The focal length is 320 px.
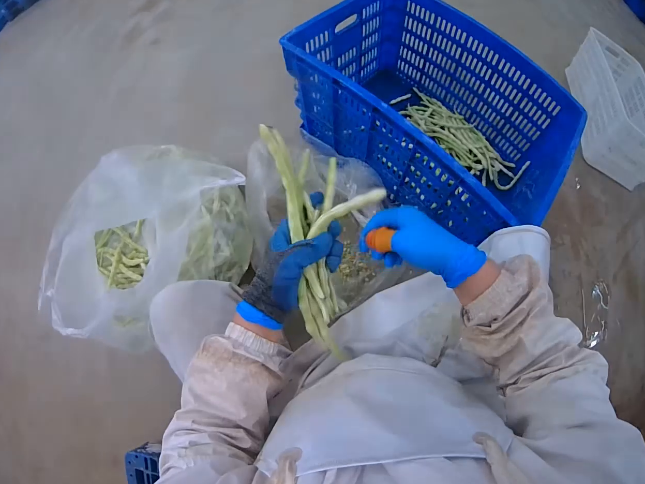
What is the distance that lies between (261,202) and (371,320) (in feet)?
1.20

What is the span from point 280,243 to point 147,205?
0.37 metres

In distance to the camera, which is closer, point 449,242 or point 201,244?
point 449,242

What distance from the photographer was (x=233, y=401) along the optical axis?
0.31 meters

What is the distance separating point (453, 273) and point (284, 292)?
19.2 centimetres

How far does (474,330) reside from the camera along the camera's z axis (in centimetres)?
32.0

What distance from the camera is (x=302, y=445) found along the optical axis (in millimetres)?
224

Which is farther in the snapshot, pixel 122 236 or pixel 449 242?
pixel 122 236

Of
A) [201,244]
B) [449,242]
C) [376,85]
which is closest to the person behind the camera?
[449,242]

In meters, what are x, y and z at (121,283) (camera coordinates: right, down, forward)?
(-0.477, 0.104, 0.652)

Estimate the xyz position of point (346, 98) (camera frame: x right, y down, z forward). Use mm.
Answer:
(60, -311, 647)

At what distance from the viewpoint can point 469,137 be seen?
38.00 inches

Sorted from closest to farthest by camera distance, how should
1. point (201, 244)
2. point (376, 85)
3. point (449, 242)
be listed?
point (449, 242)
point (201, 244)
point (376, 85)

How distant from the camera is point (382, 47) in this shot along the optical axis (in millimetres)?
950

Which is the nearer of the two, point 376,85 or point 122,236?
point 122,236

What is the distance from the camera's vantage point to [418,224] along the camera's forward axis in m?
0.34

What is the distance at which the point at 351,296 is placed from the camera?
0.82 meters

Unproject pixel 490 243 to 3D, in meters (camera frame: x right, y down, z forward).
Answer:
(0.285, 0.005, 0.484)

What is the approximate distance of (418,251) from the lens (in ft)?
1.09

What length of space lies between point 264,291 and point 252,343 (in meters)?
0.06

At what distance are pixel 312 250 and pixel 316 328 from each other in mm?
114

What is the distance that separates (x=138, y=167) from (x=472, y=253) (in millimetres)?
652

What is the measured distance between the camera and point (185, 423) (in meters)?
0.29
